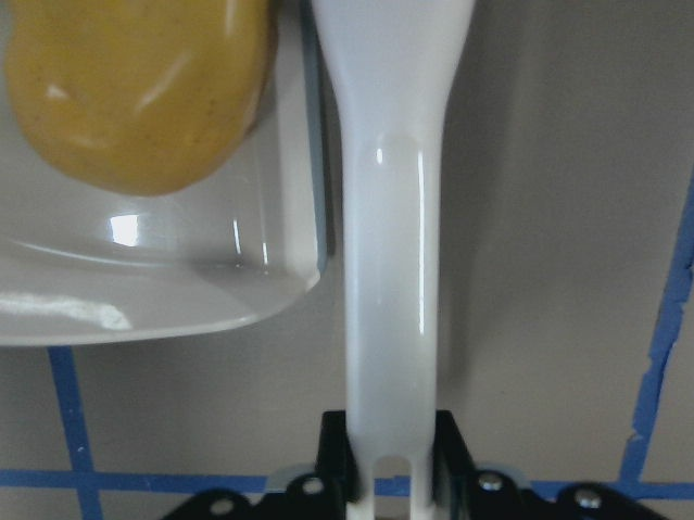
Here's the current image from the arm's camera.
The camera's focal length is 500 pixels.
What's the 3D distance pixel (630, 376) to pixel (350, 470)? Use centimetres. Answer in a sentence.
They're about 12.9 centimeters apart.
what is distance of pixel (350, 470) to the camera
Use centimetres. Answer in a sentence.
It's roughly 14.0 centimeters from the lens.
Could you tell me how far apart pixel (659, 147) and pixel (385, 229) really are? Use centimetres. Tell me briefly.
Just about 11.1 centimeters.
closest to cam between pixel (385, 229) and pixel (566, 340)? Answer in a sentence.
The closer one is pixel (385, 229).
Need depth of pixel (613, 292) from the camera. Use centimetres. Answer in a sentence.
It's roughly 18.8 centimeters from the lens.
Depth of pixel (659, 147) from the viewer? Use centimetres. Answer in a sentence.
I'd estimate 17.0 centimeters.
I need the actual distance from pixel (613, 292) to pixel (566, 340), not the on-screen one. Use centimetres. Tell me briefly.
Around 2.5 centimeters.
